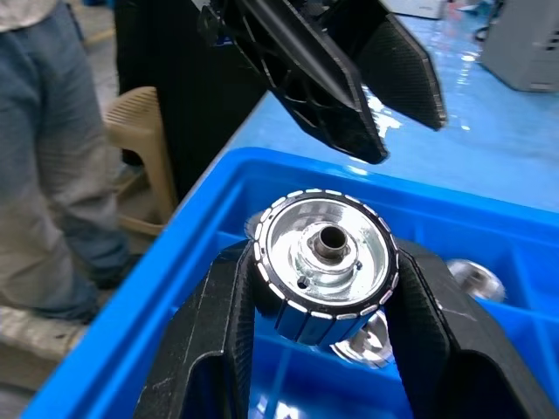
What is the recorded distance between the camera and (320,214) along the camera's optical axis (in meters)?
0.09

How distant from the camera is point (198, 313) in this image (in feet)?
0.22

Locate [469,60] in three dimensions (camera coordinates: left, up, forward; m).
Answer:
(-0.338, 0.265, 0.589)

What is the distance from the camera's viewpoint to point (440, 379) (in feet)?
0.21

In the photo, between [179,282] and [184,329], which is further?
[179,282]

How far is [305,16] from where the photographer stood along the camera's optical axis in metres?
0.10

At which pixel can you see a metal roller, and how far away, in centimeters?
(323, 253), 8.0 centimeters

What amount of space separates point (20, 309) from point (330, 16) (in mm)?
958

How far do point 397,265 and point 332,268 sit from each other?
0.63 inches

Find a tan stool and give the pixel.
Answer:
[144,148]

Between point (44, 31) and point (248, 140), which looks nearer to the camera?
point (248, 140)

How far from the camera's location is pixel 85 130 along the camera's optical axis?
75.5 cm

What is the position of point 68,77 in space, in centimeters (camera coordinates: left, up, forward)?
(39.5, 25.9, 64.7)

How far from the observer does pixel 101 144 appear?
808 mm

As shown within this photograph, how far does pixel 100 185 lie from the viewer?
836 millimetres

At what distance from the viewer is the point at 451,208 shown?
0.18m

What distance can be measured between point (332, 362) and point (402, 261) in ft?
0.28

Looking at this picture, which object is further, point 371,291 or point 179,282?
point 179,282
